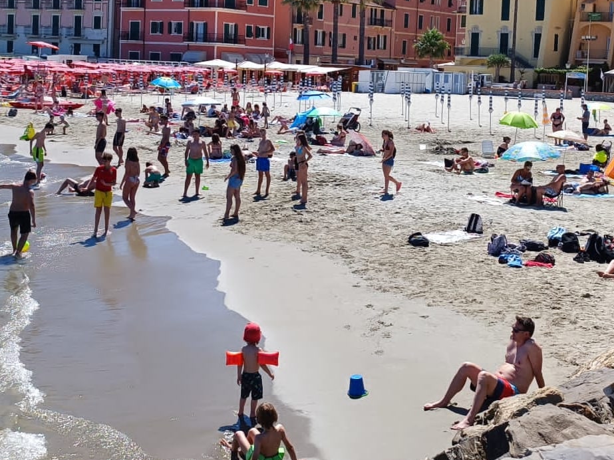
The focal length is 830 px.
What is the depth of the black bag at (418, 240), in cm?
1336.7
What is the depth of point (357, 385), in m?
7.87
